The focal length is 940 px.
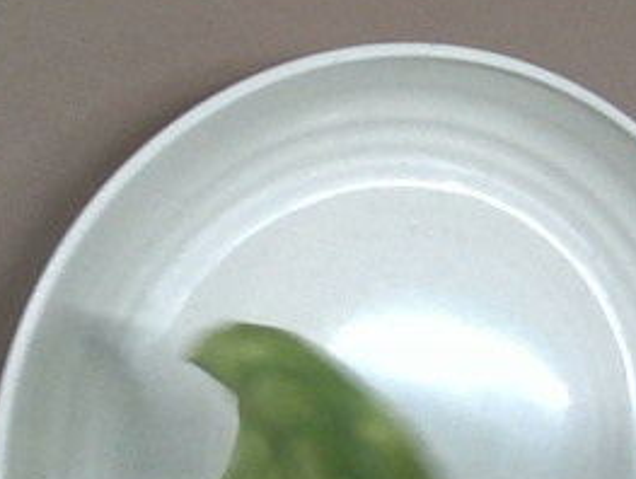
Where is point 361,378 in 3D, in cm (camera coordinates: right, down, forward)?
(1.1, 3.5, 23.3)

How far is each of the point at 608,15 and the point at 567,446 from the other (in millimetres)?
121

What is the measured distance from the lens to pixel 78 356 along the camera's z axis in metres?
0.208

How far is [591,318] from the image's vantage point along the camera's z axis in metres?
0.249

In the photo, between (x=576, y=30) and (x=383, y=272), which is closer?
(x=383, y=272)

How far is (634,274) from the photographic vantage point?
9.72 inches

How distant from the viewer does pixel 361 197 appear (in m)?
0.234

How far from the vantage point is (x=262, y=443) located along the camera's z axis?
0.564 ft

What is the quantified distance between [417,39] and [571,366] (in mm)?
96

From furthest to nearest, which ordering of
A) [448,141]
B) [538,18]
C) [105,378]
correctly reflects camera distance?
[538,18] > [448,141] > [105,378]

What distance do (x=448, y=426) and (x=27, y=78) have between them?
0.433ft

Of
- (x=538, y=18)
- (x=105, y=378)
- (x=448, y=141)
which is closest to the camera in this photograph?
(x=105, y=378)

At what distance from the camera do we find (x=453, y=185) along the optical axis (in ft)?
0.786

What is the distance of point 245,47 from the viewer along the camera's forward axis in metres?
0.239

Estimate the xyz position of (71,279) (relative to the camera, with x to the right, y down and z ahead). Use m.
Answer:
(-0.051, 0.009, 0.201)

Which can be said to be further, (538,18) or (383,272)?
(538,18)

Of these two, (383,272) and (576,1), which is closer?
(383,272)

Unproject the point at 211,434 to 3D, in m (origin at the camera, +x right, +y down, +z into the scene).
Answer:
(-0.025, 0.046, 0.220)

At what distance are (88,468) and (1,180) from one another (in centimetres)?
6.9

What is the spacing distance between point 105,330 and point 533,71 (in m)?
0.116

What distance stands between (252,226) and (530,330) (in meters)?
0.079

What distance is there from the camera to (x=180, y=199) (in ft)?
0.704

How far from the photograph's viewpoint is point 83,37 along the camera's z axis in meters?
0.231
